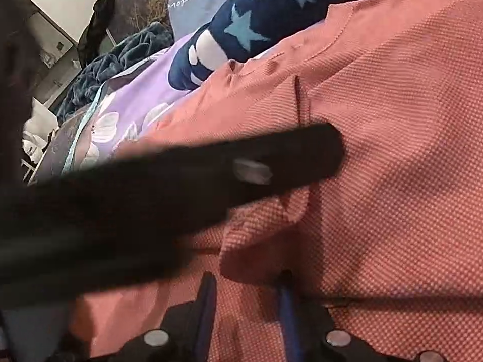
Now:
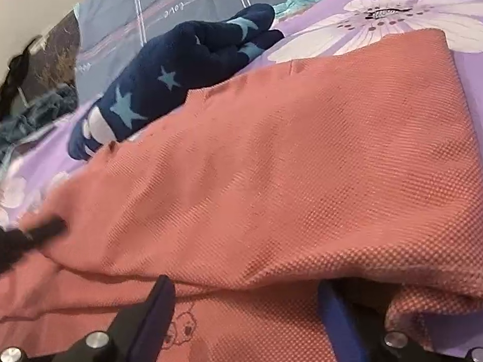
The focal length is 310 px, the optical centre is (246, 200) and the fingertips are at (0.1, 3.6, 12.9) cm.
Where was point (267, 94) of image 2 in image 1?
[436, 7]
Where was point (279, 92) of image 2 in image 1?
[451, 6]
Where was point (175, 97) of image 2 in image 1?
[308, 15]
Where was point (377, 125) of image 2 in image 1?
out of view
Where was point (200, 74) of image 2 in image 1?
out of view
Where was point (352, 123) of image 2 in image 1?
out of view
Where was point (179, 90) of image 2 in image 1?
[313, 7]
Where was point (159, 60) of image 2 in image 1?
out of view
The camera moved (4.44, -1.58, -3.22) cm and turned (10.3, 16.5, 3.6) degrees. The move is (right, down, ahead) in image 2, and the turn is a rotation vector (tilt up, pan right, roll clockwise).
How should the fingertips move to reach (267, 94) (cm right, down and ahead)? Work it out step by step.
In image 1: (436, 7)
Lens distortion: too large to triangulate
Estimated depth ≈ 19.7 cm
Right of the camera ≈ 1.4 cm
Down from the camera ≈ -7.0 cm
From the fingertips = (right, down, depth) - fingertips = (1.4, -7.0, 19.7) - (0.1, 3.6, 12.9) = (1.3, -10.6, 6.8) cm
Between the fingers? no
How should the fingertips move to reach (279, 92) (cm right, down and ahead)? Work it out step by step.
In image 1: (451, 6)
Lens distortion: too large to triangulate
Estimated depth ≈ 19.2 cm
Right of the camera ≈ 2.1 cm
Down from the camera ≈ -7.0 cm
From the fingertips = (right, down, depth) - fingertips = (2.1, -7.0, 19.2) - (0.1, 3.6, 12.9) = (2.0, -10.6, 6.3) cm
Between the fingers? no
